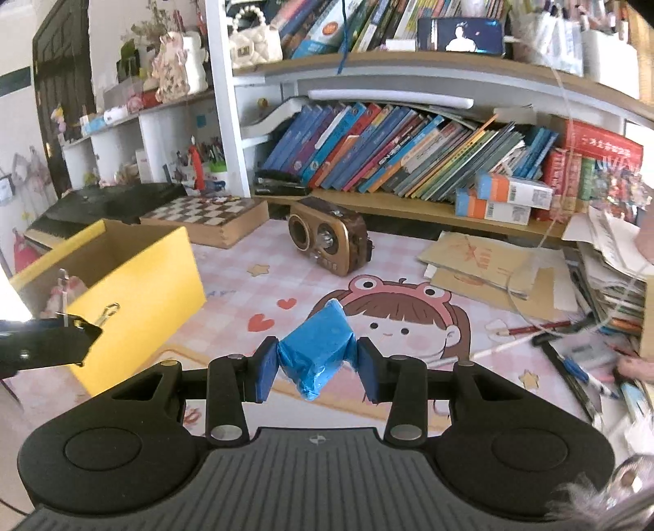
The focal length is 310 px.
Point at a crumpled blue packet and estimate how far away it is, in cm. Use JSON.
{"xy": [317, 347], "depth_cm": 12.7}
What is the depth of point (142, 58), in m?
0.87
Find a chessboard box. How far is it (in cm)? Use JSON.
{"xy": [204, 217], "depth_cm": 57.1}
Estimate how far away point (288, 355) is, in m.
0.13
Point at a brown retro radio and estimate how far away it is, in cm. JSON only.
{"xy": [327, 241], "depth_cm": 41.5}
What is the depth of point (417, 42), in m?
0.39
